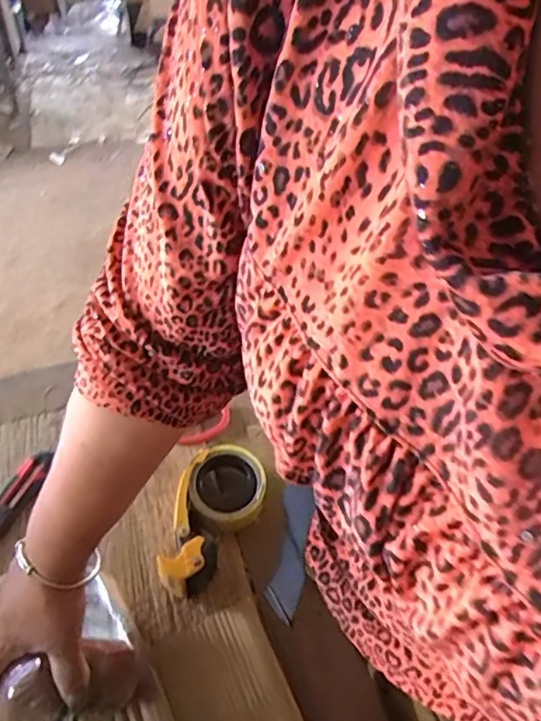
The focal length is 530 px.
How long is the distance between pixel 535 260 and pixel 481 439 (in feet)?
0.203

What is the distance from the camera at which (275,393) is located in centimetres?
24.2

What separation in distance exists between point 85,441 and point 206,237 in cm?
18.9

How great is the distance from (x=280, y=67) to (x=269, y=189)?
45 millimetres

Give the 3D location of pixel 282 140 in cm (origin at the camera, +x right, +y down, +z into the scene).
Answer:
(0.4, -8.3, 19.5)

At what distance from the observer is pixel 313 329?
8.44 inches

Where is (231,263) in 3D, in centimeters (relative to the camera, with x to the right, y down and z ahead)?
(-1.9, -4.8, 26.1)

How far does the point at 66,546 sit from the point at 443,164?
0.382 m

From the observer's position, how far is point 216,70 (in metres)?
0.195

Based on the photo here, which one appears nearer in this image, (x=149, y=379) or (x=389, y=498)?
(x=389, y=498)

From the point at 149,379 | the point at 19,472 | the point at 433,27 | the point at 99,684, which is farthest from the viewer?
the point at 19,472

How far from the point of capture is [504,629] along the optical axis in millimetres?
190

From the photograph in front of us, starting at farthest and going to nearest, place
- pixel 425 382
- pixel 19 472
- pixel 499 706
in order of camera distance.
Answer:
pixel 19 472 → pixel 499 706 → pixel 425 382

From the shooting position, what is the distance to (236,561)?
62.1 cm

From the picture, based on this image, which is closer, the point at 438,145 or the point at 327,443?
the point at 438,145

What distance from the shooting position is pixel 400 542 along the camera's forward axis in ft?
0.717

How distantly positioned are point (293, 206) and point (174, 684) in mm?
528

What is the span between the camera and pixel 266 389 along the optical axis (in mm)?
254

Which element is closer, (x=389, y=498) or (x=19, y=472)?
(x=389, y=498)

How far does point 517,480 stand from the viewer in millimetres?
175

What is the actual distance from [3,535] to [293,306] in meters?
0.564

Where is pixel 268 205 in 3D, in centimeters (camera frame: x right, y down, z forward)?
(-0.1, -6.3, 21.1)

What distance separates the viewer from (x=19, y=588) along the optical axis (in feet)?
1.433
